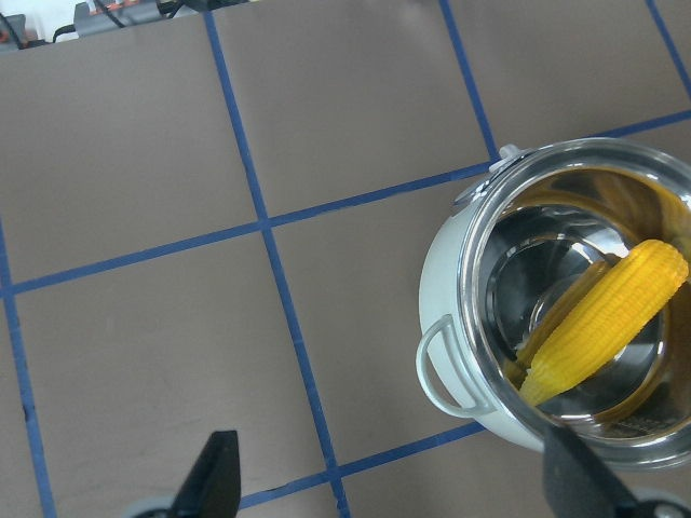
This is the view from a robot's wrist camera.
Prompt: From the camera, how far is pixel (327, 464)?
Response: about 17.5 inches

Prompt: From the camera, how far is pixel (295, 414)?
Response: about 17.8 inches

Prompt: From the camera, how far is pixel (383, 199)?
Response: about 19.5 inches

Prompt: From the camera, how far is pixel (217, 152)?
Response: about 19.4 inches

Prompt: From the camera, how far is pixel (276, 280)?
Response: about 18.6 inches

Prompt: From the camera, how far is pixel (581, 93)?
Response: about 21.0 inches

